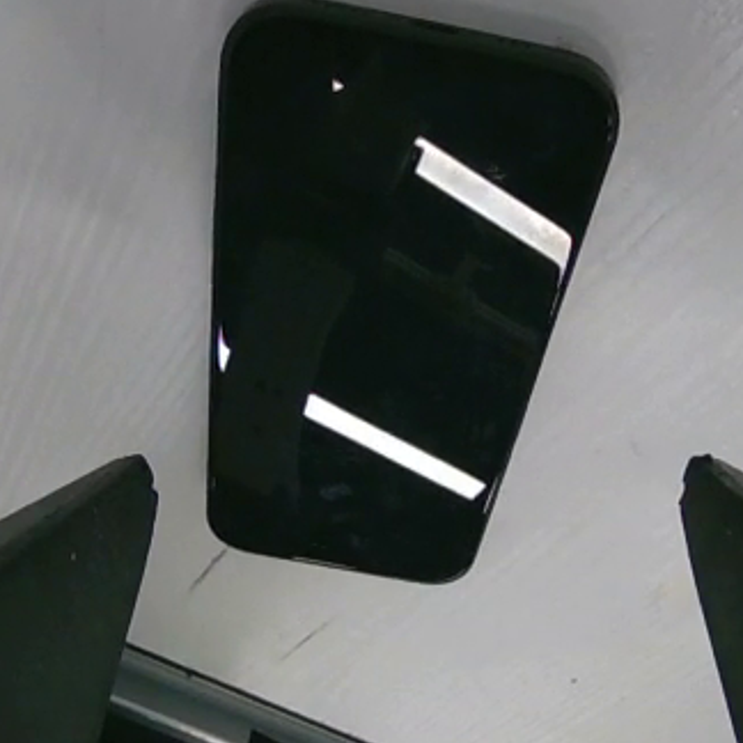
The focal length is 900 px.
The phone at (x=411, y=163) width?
Approximately 7.0cm.
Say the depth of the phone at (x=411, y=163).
Depth: 16.4cm.
